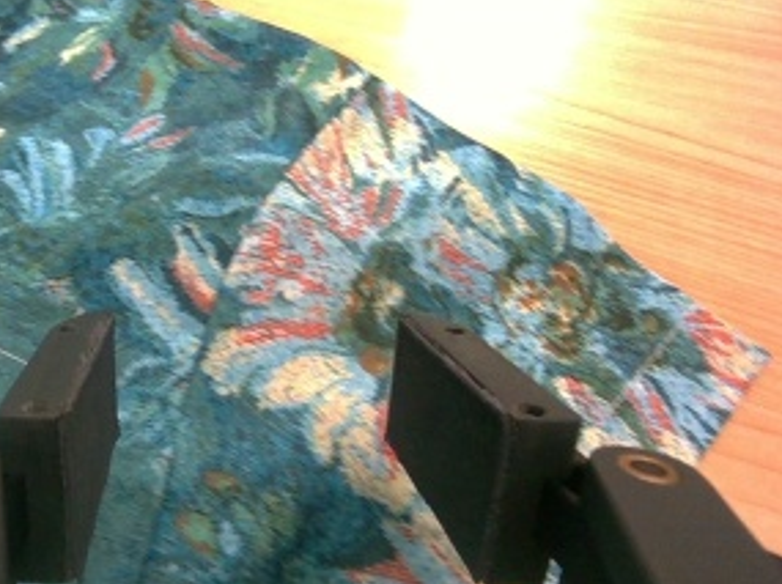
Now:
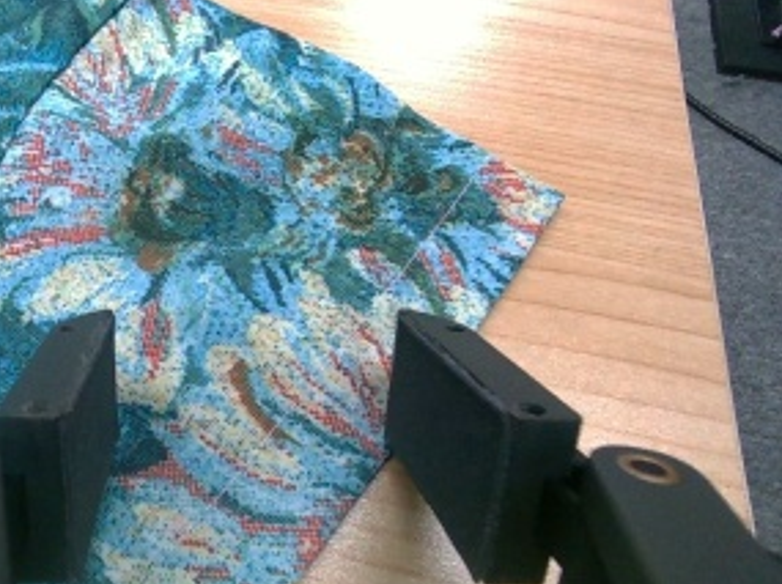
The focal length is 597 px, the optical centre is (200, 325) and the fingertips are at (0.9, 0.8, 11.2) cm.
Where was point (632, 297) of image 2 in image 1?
out of view
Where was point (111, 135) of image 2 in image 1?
[342, 237]
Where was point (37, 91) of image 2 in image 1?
[272, 183]
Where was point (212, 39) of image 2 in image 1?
[427, 149]
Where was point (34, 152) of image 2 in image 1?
[270, 243]
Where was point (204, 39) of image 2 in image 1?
[420, 148]
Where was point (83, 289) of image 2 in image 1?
[314, 383]
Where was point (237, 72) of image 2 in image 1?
[458, 188]
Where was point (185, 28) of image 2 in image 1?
[400, 134]
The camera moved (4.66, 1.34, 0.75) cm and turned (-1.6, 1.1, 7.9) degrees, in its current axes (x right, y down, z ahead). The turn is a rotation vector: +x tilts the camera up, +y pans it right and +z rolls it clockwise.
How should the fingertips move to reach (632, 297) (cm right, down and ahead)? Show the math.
In image 1: out of view, so can't triangulate
Estimated depth ≈ 11.9 cm
Right of the camera = (x - centre x) · depth / focal length = (632 - 200) · 11.9 / 597 = 8.6 cm
Down from the camera = (y - centre y) · depth / focal length = (297 - 325) · 11.9 / 597 = -0.6 cm
Offset = (right, down, depth) - fingertips = (8.6, -0.6, 11.9) - (0.9, 0.8, 11.2) = (7.7, -1.4, 0.7) cm
Between the fingers? no
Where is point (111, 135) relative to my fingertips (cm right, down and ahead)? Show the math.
In image 1: (342, 237)
Lens distortion: small
Without the rotation = (342, 237) rotated by (1.6, -1.1, -7.9) degrees = (316, 202)
Shift in x = 316 - 111 = 205 px
Pixels from centre = 316 - 200 = 116 px
Depth = (focal length · move right - pixels from centre · move ahead) / shift = (597 · 4.66 - 116 · 0.75) / 205 = (2782.02 - 87) / 205 = 2695.02 / 205 = 13.1 cm
Right of the camera = (x - centre x) · depth / focal length = (111 - 200) · 13.1 / 597 = -2.0 cm
Down from the camera = (y - centre y) · depth / focal length = (135 - 325) · 13.1 / 597 = -4.2 cm
Offset = (right, down, depth) - fingertips = (-2.0, -4.2, 13.1) - (0.9, 0.8, 11.2) = (-2.9, -5.0, 1.9) cm
Between the fingers? no
